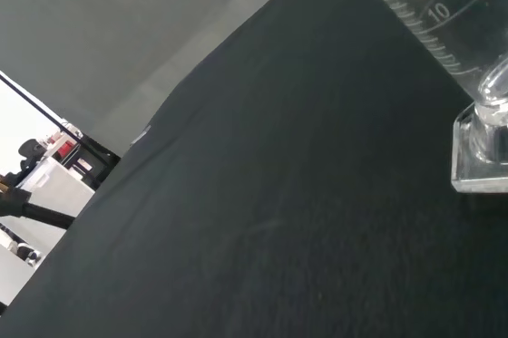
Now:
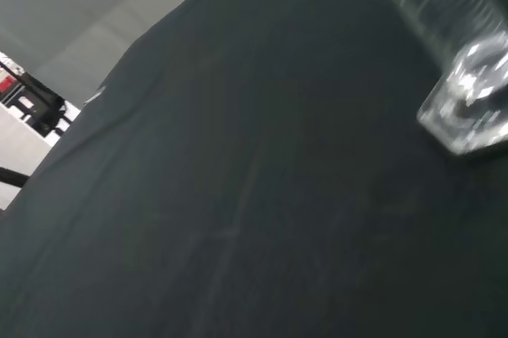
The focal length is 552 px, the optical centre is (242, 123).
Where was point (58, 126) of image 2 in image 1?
hidden
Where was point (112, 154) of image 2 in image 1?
[154, 180]
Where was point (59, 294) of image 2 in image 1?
[93, 319]
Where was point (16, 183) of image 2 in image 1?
[64, 225]
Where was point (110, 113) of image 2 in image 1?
[154, 146]
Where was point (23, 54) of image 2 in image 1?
[79, 117]
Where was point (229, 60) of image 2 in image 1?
[271, 71]
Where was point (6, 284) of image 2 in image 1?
[45, 318]
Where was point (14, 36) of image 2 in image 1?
[70, 97]
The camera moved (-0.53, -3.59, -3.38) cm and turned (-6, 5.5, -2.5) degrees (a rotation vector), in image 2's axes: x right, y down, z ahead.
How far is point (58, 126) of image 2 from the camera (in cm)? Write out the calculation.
In image 1: hidden, so can't triangulate
Estimated depth ≈ 333.7 cm
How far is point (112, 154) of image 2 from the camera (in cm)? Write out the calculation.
In image 1: (154, 180)
Lens distortion: small
Without the rotation = (154, 180) rotated by (6, -5.5, 2.5) degrees = (98, 117)
Disparity in y = 117 - 154 = -37 px
Pixels from centre = 117 - 123 = -6 px
Depth = (focal length · move down - pixels from centre · move ahead) / disparity = (552 · (-3.59) - (-6) · (-3.38)) / (-37) = (-1981.68 - 20.28) / (-37) = -2001.96 / (-37) = 54.1 cm
